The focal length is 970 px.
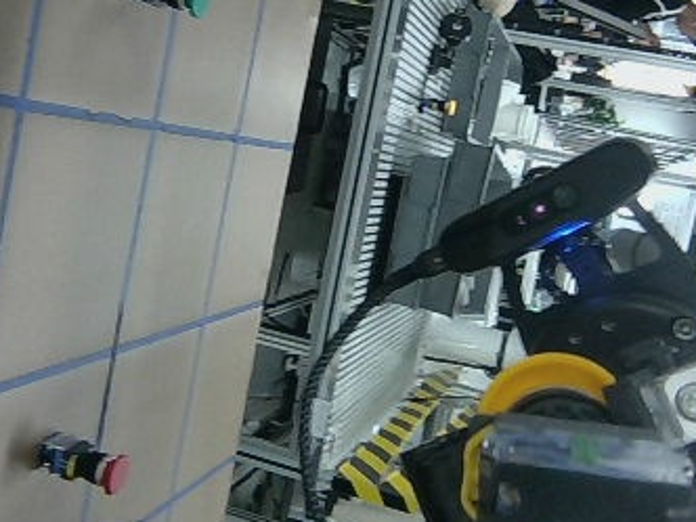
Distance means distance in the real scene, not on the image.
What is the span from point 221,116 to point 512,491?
0.970m

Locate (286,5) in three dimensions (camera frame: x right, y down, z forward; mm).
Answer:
(-82, -337, 1263)

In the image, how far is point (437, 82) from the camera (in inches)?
94.89

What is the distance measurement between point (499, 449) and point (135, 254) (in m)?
0.823

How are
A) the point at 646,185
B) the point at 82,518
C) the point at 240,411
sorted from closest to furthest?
the point at 646,185
the point at 82,518
the point at 240,411

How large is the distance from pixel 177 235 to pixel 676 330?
83.1cm

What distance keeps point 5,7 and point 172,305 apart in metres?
0.502

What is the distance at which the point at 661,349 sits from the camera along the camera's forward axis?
1.009 ft

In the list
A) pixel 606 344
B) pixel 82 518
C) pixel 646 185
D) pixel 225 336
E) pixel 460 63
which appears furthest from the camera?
pixel 460 63

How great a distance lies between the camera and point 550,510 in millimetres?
229

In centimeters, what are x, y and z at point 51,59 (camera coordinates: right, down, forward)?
(-24.2, -16.4, 77.9)

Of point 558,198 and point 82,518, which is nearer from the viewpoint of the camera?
point 558,198

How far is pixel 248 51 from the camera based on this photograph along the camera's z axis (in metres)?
1.184

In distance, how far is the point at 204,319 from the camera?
1.256m

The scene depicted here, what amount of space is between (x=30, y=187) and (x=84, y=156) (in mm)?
82

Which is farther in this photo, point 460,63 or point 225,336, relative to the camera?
point 460,63

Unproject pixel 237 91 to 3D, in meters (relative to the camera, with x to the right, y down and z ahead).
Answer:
(-0.136, -0.209, 1.184)

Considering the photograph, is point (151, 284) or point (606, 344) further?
point (151, 284)

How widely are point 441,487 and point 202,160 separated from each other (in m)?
0.873

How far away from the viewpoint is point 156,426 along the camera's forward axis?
1181 mm

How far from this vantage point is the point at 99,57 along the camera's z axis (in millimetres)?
851

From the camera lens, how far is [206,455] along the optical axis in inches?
54.53

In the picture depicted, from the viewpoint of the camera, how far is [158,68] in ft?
3.173
